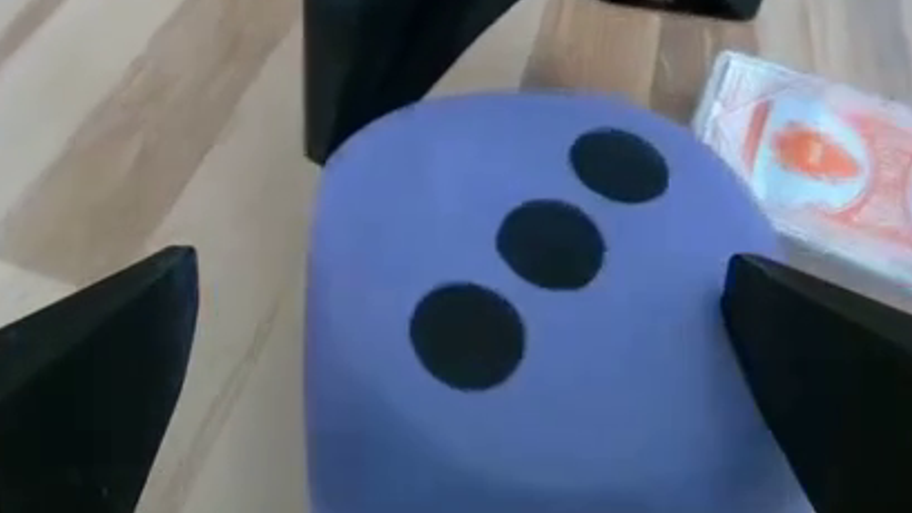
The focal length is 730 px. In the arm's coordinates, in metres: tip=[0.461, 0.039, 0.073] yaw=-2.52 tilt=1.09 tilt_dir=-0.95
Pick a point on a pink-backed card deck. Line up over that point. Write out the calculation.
Pink-backed card deck: at (877, 177)
Spot straight below the gripper: (465, 290)
Error right in the picture ≈ 0.123 m
Error up in the picture ≈ 0.073 m
Picture right, in the arm's axes = (cos(yaw), sin(yaw)) = (cos(-2.52), sin(-2.52)) = (-0.813, -0.582)
Picture up, in the arm's axes = (-sin(yaw), cos(yaw)) = (0.582, -0.813)
Move = error right × picture right + error up × picture up = 0.123 × (-0.813, -0.582) + 0.073 × (0.582, -0.813) = (-0.058, -0.131) m
New position = tip + move = (0.461, 0.039) + (-0.058, -0.131) = (0.403, -0.092) m
Distance to move = √((-0.058)² + (-0.131)²) = 0.143 m
Lined up before moving (within 0.02 m)? 0.143 ≥ 0.02, so no
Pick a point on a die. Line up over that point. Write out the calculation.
Die: at (542, 335)
Spot straight below the gripper: (465, 290)
Error right in the picture ≈ 0.011 m
Error up in the picture ≈ -0.007 m
Picture right, in the arm's axes = (cos(yaw), sin(yaw)) = (cos(-2.52), sin(-2.52)) = (-0.813, -0.582)
Picture up, in the arm's axes = (-sin(yaw), cos(yaw)) = (0.582, -0.813)
Move = error right × picture right + error up × picture up = 0.011 × (-0.813, -0.582) + (-0.007) × (0.582, -0.813) = (-0.013, -0.001) m
New position = tip + move = (0.461, 0.039) + (-0.013, -0.001) = (0.448, 0.038) m
Distance to move = √((-0.013)² + (-0.001)²) = 0.013 m
Lined up before moving (within 0.02 m)? 0.013 < 0.02, so yes
